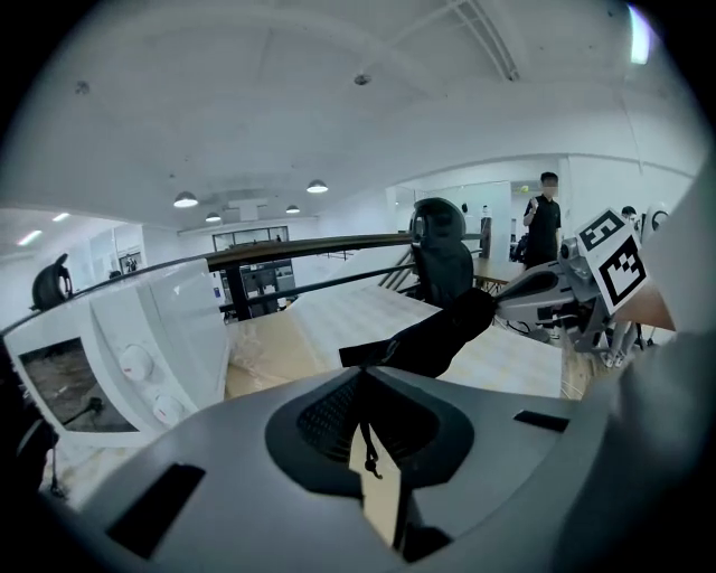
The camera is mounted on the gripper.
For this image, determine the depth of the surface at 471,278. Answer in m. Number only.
0.441

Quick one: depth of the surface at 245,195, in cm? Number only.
439.6

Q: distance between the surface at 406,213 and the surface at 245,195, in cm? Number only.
507.9

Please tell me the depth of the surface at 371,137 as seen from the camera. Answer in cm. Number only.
304.9

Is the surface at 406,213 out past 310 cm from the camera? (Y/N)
Y

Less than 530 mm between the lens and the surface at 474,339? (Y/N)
Y

